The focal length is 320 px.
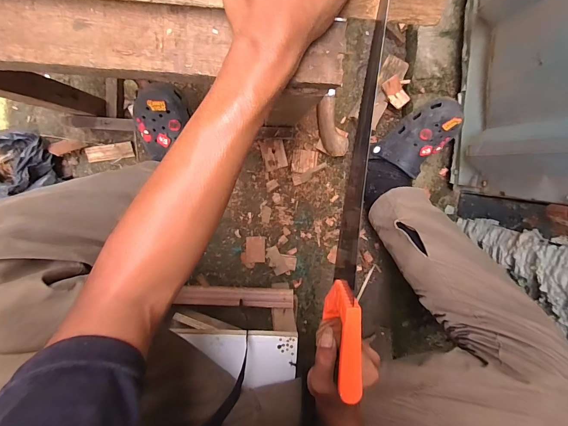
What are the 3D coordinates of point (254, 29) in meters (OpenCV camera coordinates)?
(-0.024, -0.145, 0.246)

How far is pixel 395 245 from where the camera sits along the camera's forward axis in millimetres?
592

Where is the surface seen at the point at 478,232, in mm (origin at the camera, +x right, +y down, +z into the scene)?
(366, 35, 608)

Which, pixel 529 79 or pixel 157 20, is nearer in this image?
pixel 157 20

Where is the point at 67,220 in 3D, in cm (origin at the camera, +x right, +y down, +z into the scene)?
(-21.7, 0.7, 31.8)

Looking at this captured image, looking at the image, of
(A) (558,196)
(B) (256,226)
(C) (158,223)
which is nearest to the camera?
(C) (158,223)

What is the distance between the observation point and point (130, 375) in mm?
215

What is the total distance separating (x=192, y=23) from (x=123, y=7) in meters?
0.059

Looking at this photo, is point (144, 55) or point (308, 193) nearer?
point (144, 55)

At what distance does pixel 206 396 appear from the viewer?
1.347 ft

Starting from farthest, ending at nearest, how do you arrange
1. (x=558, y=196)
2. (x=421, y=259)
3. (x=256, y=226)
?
(x=256, y=226)
(x=421, y=259)
(x=558, y=196)

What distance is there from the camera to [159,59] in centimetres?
28.2

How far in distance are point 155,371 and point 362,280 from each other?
1.791 ft

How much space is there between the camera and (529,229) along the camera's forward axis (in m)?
0.498

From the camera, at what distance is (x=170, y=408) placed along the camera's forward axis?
36.7cm

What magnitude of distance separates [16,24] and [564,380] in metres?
0.670

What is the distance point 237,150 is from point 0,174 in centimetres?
65.5

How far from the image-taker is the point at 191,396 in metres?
0.394

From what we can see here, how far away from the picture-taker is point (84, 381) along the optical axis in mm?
193

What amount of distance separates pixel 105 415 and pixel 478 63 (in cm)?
73.9

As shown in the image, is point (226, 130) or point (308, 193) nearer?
point (226, 130)

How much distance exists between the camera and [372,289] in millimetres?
797

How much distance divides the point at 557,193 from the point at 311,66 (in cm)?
40.0
